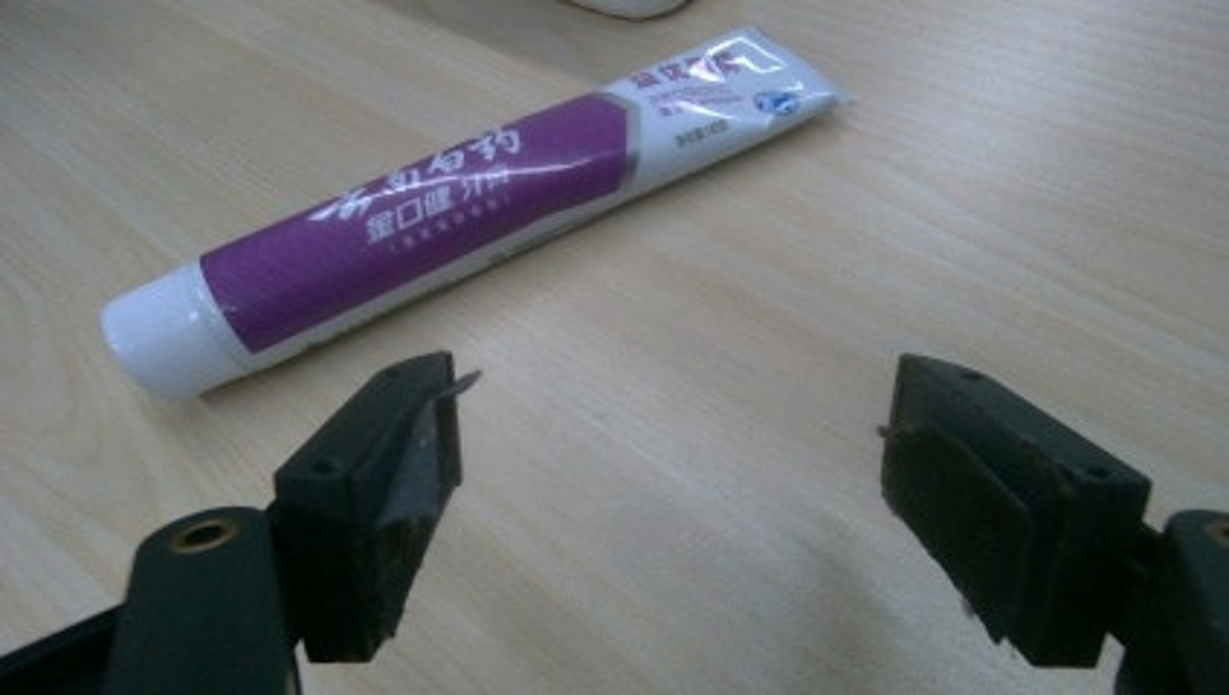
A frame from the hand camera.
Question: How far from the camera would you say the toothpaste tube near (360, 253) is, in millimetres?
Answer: 146 millimetres.

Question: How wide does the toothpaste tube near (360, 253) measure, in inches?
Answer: 1.2 inches.

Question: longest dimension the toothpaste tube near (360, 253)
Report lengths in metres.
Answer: 0.191 metres.

